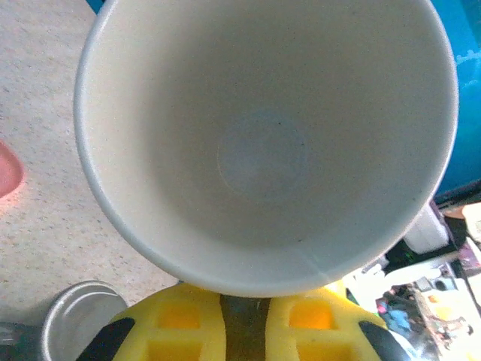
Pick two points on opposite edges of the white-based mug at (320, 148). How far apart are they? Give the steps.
True span ≈ 7.8 cm
Endpoints: (78, 148), (451, 148)
Apparent span = 451 − 78 = 373 px
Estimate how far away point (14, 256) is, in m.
0.297
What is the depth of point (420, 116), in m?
0.067
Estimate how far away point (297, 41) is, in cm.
8.8
